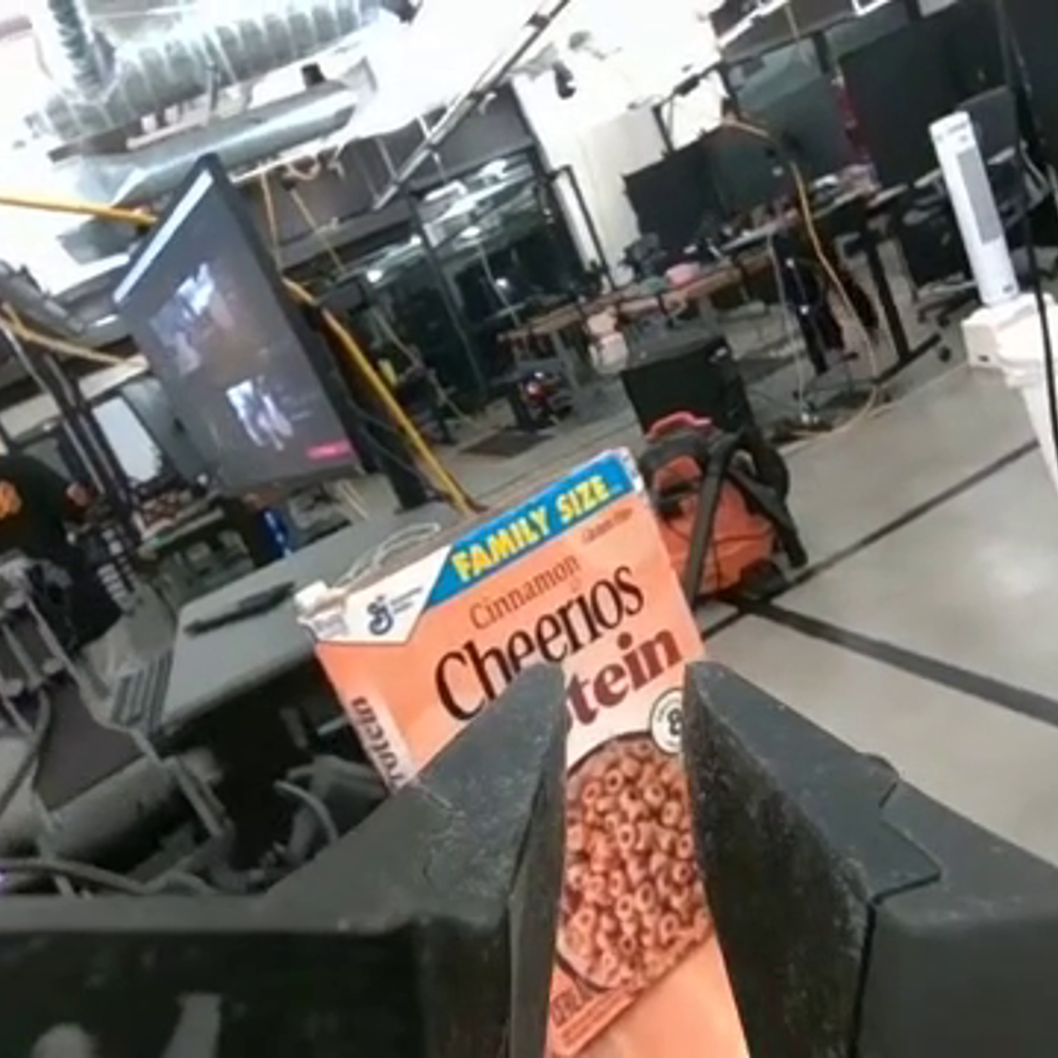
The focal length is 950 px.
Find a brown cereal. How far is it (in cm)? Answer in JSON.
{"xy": [639, 924], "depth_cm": 57.2}
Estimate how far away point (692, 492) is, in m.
3.104
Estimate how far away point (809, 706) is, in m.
2.497
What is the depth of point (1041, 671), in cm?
222.5
